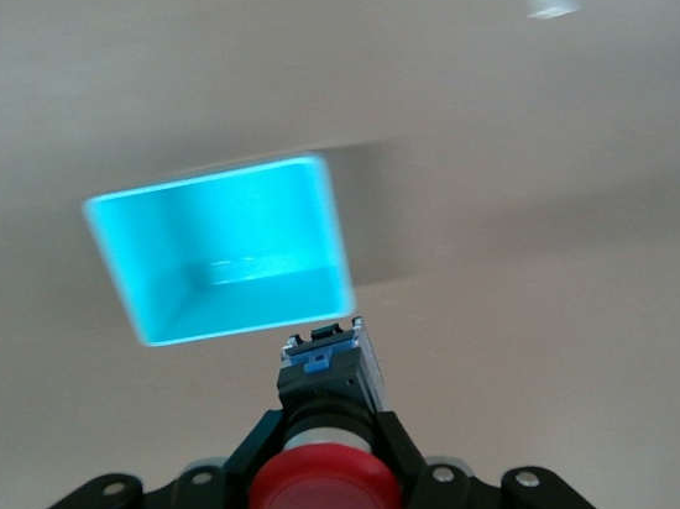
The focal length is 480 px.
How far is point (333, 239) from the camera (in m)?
0.325
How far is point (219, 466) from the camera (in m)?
0.113
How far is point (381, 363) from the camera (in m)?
0.414
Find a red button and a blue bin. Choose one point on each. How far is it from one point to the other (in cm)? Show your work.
Red button: pixel (318, 494), depth: about 10.9 cm
Blue bin: pixel (236, 251), depth: about 37.6 cm
Difference across the image: about 10.5 cm
Depth difference = 37.6 - 10.9 = 26.7 cm
Total distance = sqrt(difference across the image^2 + depth difference^2) = sqrt(10.5^2 + 26.7^2) = 28.7 cm
